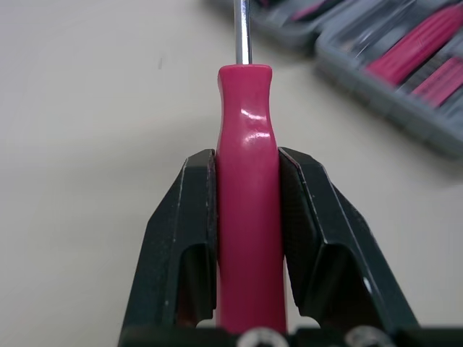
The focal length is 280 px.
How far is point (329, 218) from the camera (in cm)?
6.0
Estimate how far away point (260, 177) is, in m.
0.081
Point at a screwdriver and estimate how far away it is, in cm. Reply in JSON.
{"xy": [245, 94], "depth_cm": 9.3}
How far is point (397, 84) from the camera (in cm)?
18.7
